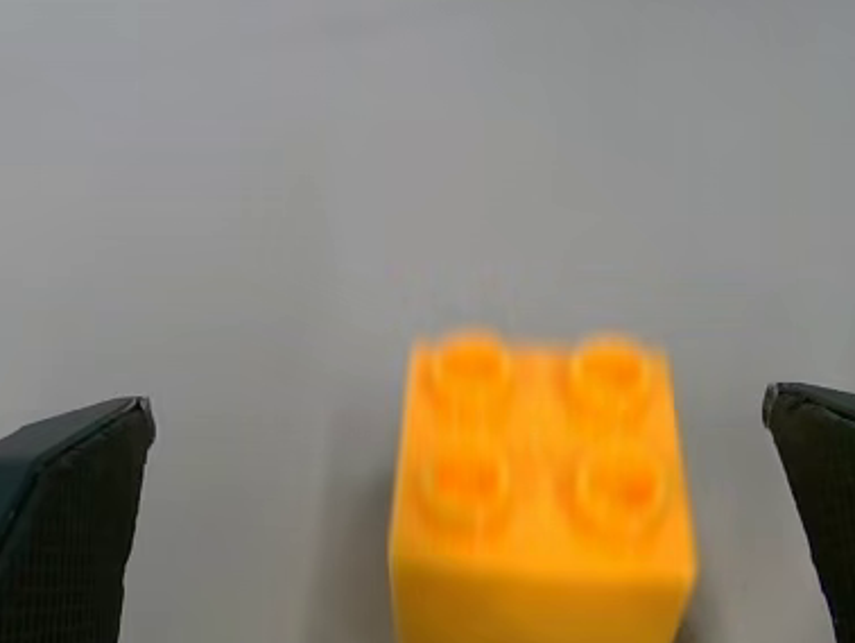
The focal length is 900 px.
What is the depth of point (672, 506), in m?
0.10
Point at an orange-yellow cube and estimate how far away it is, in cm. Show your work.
Pixel: (541, 549)
Edges: (392, 524), (693, 530)
Size in the image = √((693 - 392)² + (530 - 524)²) = 301 px
Physical size ≈ 3.4 cm
Distance from the camera = focal length · physical size / size in the image = 900 · 3.4 / 301 = 10.2 cm
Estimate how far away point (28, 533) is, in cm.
6.7
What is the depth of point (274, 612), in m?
0.13
